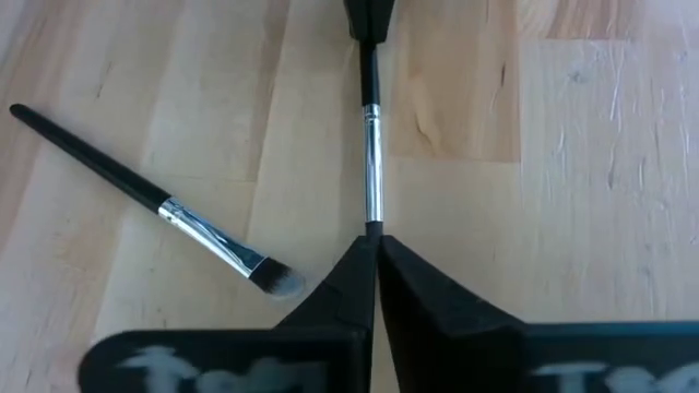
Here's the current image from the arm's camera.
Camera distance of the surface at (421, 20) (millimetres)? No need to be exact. 133 millimeters
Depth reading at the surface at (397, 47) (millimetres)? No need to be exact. 131 millimeters
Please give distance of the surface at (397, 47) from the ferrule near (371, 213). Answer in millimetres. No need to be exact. 63 millimeters
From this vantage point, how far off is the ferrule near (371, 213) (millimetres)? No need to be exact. 114 millimeters
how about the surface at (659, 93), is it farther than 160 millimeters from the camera nope
